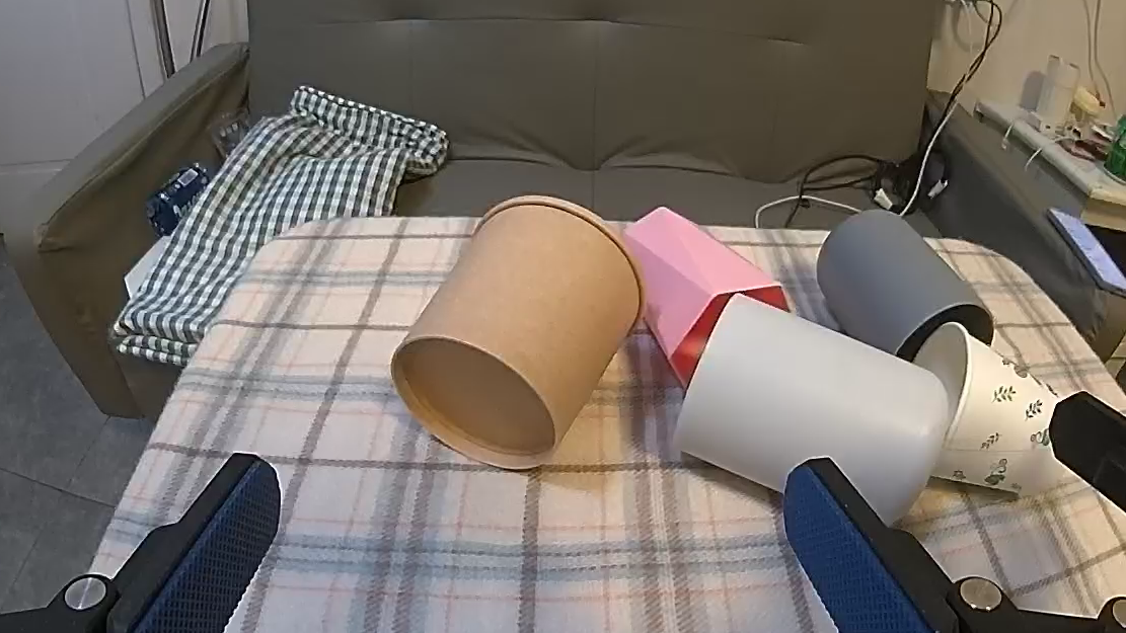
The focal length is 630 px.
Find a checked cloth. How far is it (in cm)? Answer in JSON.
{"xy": [289, 189], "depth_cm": 75.7}
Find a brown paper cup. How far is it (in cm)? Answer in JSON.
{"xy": [522, 335], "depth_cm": 22.2}
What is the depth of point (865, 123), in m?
0.900
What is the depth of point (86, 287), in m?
0.628
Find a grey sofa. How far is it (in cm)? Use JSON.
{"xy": [582, 68], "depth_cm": 91.2}
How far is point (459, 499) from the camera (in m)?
0.241
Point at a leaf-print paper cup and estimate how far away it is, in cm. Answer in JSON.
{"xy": [998, 422], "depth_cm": 20.4}
